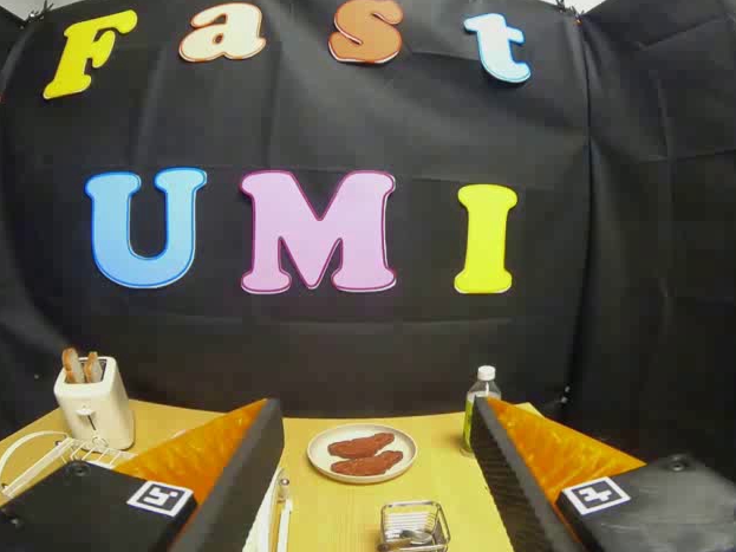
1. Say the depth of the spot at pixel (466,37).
about 83.6 centimeters
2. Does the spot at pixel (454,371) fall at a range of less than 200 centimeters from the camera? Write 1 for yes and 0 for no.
1
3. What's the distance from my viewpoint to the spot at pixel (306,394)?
about 88.5 centimeters
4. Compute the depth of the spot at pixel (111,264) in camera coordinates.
about 79.0 centimeters
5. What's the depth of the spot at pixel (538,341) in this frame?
about 97.6 centimeters
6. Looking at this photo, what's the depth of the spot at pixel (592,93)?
about 88.6 centimeters
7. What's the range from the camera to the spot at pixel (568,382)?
about 102.0 centimeters
